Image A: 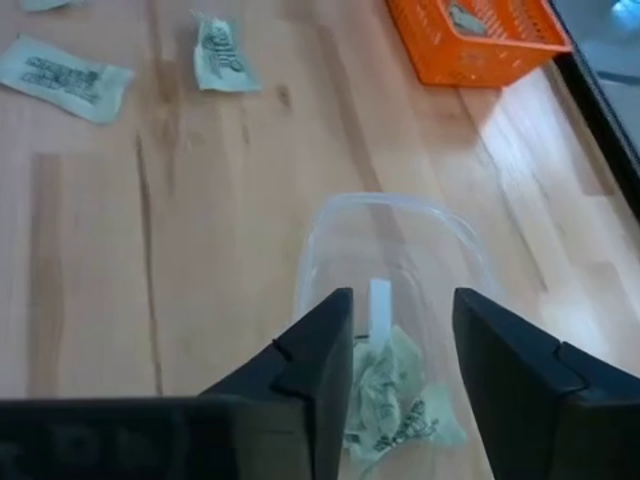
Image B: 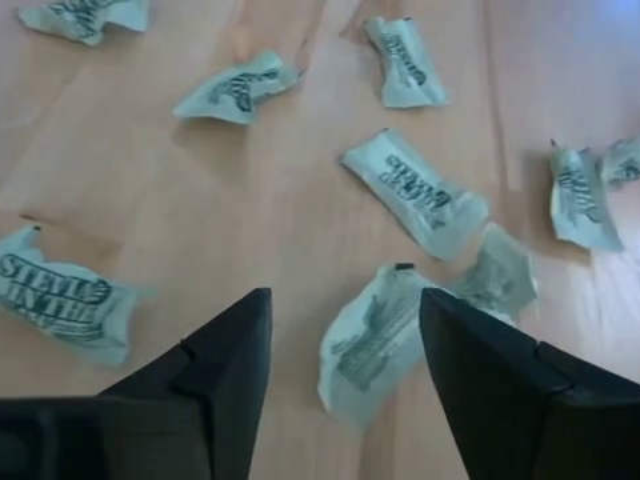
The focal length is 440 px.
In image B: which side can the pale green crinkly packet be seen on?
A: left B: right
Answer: B
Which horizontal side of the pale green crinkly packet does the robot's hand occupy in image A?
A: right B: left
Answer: A
